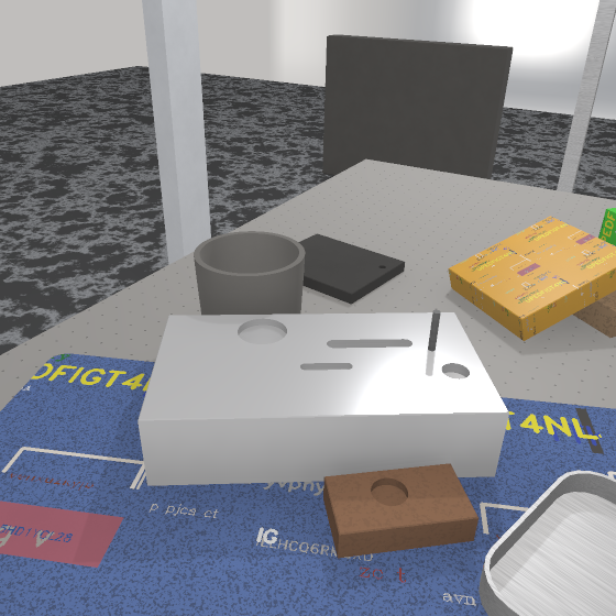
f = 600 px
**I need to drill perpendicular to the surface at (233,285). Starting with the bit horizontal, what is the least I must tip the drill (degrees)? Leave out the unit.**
2

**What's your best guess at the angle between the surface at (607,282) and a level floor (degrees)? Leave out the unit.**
90

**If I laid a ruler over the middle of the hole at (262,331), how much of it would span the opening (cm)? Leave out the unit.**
2.8

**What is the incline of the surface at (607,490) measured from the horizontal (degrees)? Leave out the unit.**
90

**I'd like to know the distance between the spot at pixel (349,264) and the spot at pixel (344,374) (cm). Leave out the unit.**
20.5

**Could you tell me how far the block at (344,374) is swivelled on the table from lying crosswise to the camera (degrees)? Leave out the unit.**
3

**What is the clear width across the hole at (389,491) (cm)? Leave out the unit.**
1.6

